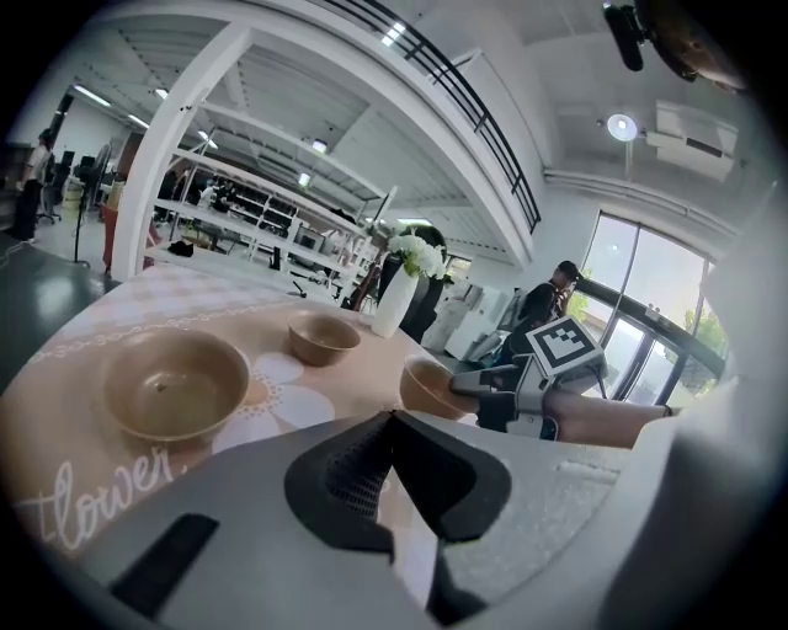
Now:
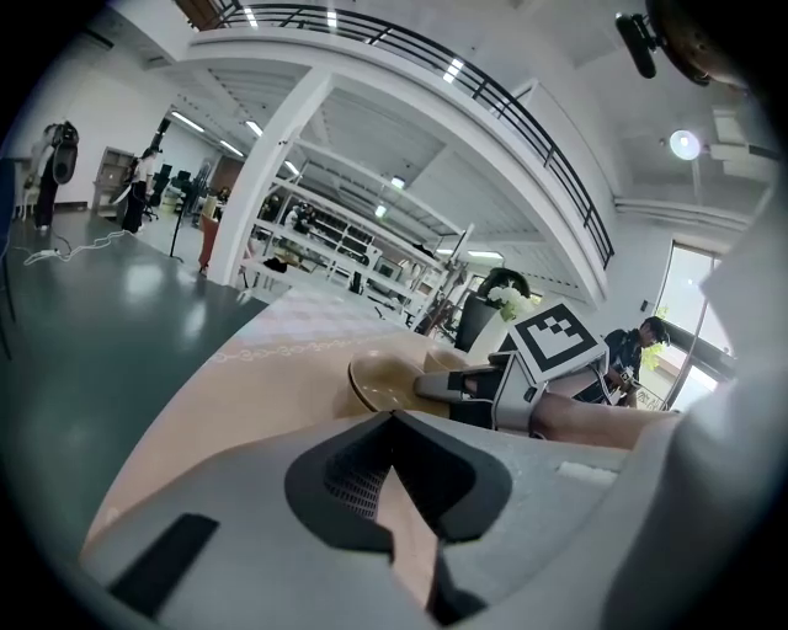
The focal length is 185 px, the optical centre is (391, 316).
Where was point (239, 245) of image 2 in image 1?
[140, 231]
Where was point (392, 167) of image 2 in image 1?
[313, 131]
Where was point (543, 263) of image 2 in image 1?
[470, 229]
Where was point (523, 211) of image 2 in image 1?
[450, 175]
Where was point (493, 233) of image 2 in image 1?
[421, 199]
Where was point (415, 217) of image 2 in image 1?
[335, 181]
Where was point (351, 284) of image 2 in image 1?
[272, 261]
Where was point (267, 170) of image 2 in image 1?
[168, 140]
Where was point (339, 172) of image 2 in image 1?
[250, 136]
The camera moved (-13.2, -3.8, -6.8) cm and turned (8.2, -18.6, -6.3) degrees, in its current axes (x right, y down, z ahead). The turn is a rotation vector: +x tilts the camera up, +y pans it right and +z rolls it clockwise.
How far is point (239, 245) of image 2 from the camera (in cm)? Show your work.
Match in image 1: (140, 231)
Lens distortion: too large to triangulate
Depth ≈ 141.6 cm
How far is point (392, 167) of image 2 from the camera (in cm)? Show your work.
Match in image 1: (313, 131)
Lens distortion: too large to triangulate
Depth ≈ 283.9 cm
